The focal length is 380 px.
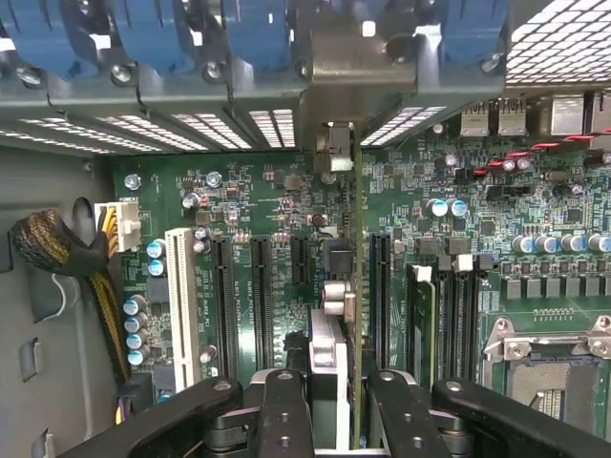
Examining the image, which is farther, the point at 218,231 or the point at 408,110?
the point at 218,231

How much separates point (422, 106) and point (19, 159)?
0.142 m

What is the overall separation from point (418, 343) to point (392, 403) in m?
0.101

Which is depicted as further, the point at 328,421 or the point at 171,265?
the point at 171,265

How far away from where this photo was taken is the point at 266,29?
0.227ft

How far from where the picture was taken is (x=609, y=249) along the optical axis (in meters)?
0.190

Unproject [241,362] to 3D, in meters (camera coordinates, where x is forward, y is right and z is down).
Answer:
(0.202, -0.034, 0.069)

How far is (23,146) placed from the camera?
13.0 centimetres

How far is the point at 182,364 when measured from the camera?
0.625 ft

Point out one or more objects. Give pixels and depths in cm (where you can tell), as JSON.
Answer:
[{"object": "gpu", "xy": [335, 316]}, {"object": "motherboard", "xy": [267, 190], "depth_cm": 19.3}]

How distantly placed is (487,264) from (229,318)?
13.2cm

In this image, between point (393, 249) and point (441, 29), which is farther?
point (393, 249)

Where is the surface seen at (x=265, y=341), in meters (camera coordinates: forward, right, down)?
(0.200, -0.021, 0.057)

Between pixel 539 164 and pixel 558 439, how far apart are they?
156 mm

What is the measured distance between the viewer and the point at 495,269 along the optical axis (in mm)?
199

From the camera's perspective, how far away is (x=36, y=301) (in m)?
0.145

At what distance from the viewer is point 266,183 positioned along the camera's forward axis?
0.193 meters

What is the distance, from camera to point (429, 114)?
0.110 m
